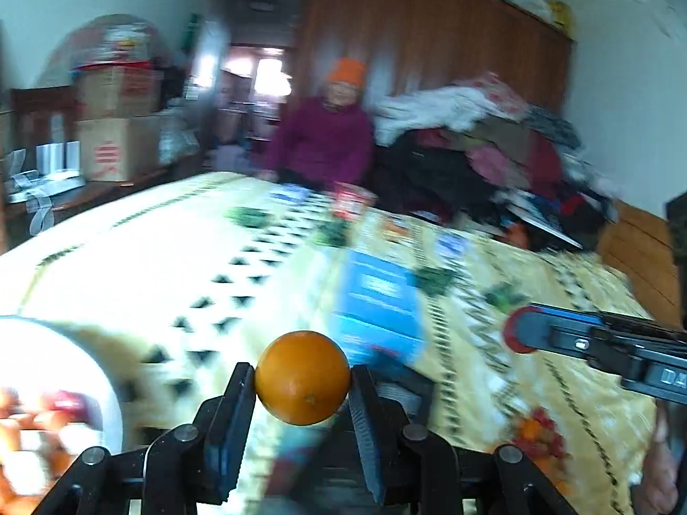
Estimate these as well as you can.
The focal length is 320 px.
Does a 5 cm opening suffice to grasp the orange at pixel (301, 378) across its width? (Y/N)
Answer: Y.
